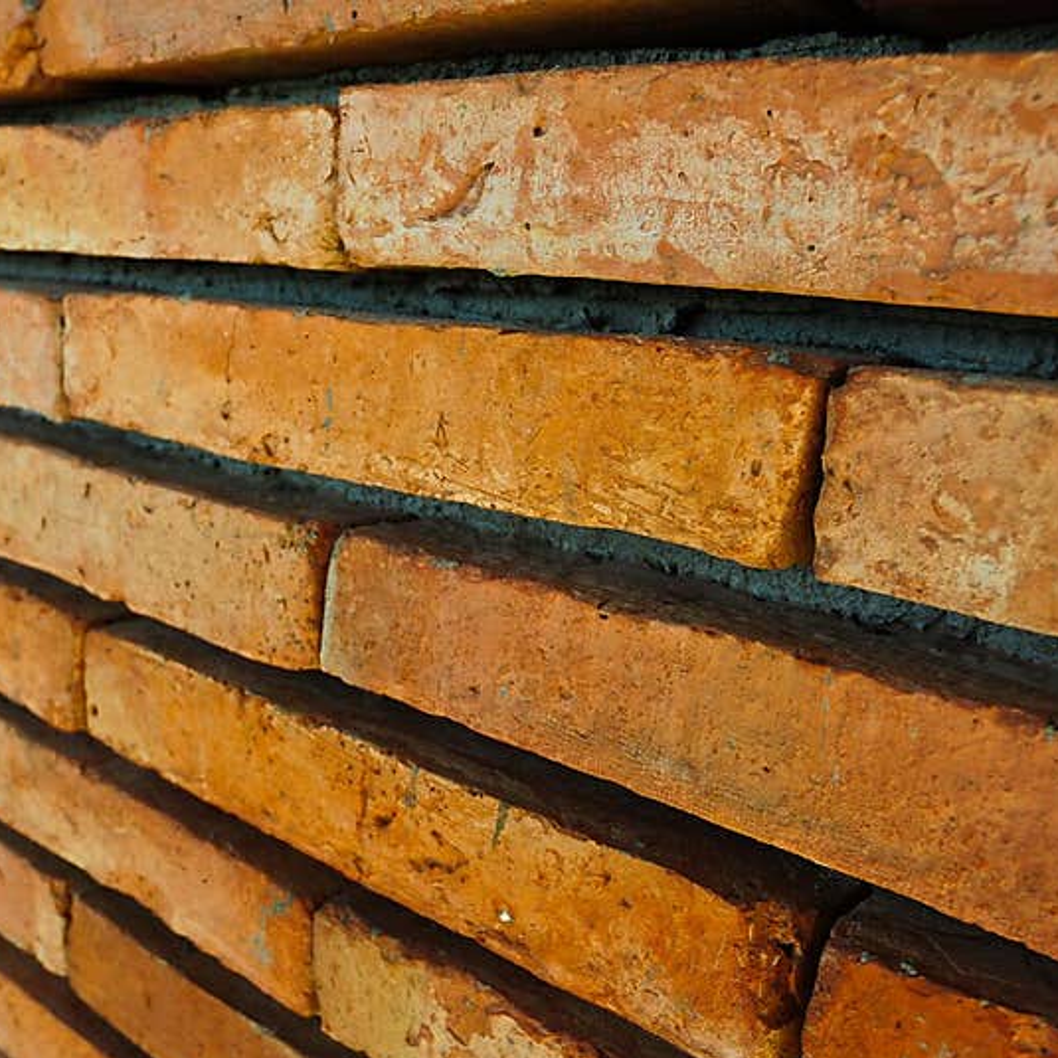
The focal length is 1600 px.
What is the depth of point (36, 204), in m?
0.409
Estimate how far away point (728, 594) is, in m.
0.298
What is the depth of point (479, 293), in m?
0.331
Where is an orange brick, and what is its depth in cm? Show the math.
Position in the image: (489, 843)
Edge pixels: (86, 665), (803, 985)
Apparent size = √((803 − 86)² + (985 − 665)²) = 785 px
Physical size ≈ 16.0 cm
Distance = focal length × physical size ÷ apparent size = 1600 × 16.0 ÷ 785 = 32.6 cm
